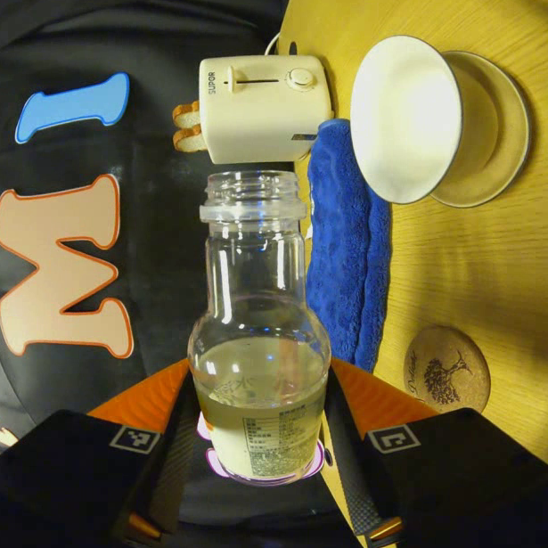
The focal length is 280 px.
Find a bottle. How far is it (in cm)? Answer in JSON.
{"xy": [258, 356], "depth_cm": 9.6}
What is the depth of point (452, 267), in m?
0.151
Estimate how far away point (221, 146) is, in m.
0.323
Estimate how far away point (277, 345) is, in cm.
9.7
